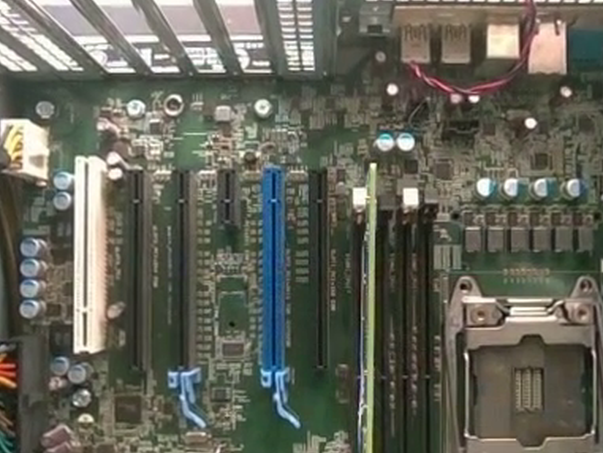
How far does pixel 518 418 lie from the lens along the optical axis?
27.4 centimetres

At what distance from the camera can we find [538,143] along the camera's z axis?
287 millimetres

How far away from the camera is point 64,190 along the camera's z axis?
0.29m

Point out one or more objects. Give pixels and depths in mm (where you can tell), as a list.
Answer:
- ram (372, 315)
- green motherboard (307, 113): 292 mm
- silver square processor socket (524, 387): 275 mm

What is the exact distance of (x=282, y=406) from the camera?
0.892 feet

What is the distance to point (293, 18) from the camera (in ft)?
0.74

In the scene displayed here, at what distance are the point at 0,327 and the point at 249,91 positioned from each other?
0.15 metres

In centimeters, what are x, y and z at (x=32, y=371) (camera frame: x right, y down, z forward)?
(-11.5, 6.2, 27.0)

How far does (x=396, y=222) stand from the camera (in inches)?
11.09

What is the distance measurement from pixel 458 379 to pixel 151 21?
0.641ft

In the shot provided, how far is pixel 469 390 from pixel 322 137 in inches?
5.27

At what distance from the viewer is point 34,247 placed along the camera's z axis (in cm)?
28.3

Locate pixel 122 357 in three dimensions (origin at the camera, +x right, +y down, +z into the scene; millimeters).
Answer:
(-81, 60, 285)

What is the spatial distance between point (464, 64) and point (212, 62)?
111 millimetres

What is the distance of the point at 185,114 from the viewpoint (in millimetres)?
294
